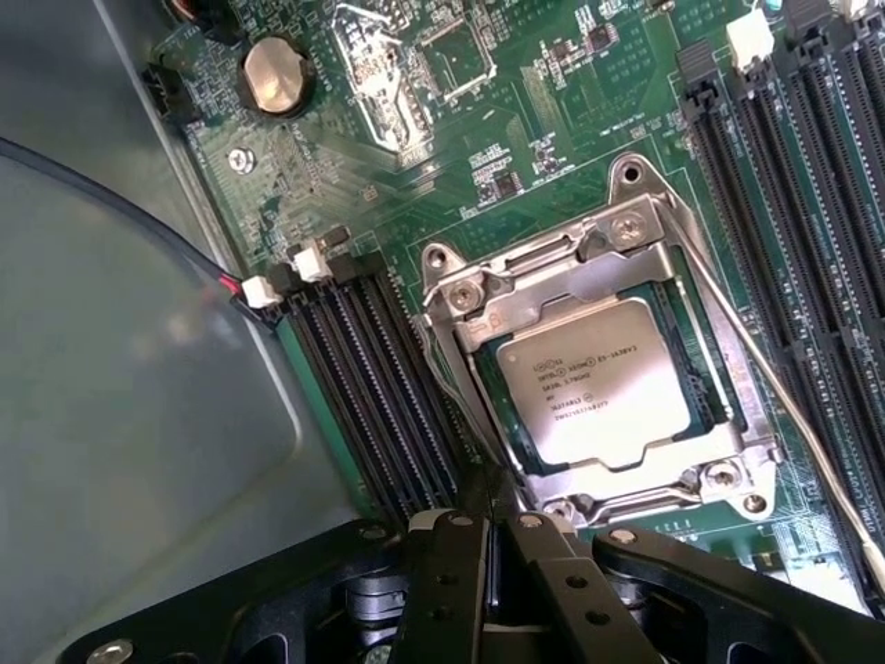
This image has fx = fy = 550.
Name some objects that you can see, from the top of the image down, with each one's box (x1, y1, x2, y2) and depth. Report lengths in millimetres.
- green motherboard: [153, 0, 861, 607]; 143 mm
- metal CPU socket bracket: [422, 154, 783, 527]; 146 mm
- silver CPU processor: [496, 299, 690, 469]; 146 mm
- black memory slot: [290, 314, 408, 520]; 184 mm

